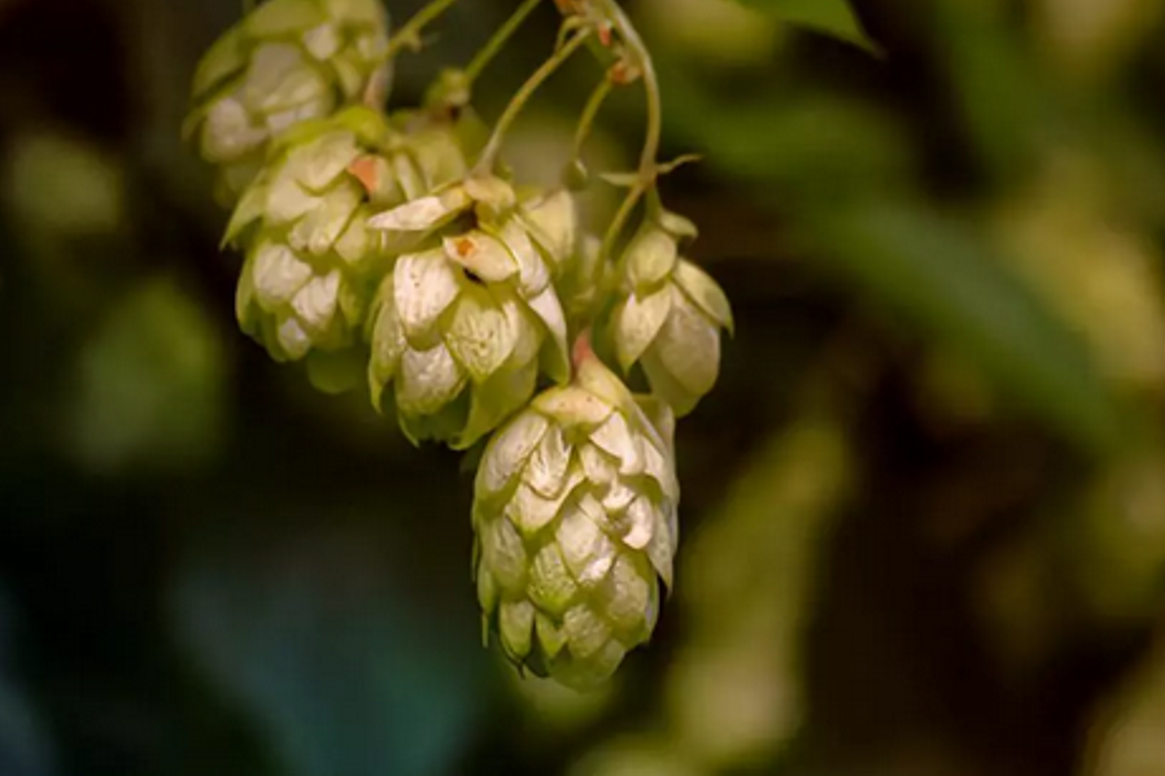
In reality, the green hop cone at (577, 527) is 2.3 cm wide.
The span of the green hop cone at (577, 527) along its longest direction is 3.8 cm.
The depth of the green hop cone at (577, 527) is 27.3 cm.
